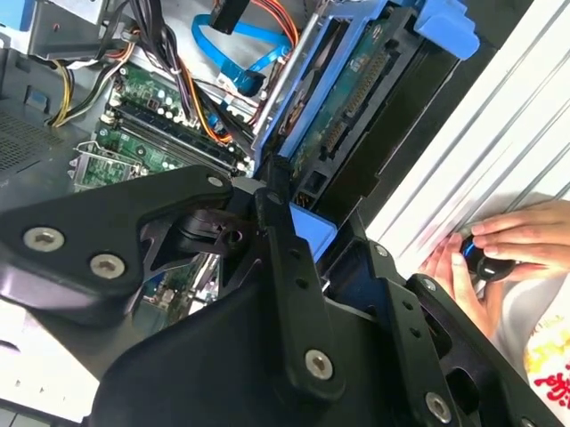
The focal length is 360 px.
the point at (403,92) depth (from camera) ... 0.12 m.
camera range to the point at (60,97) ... 0.38 m.
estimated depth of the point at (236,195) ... 0.12 m.
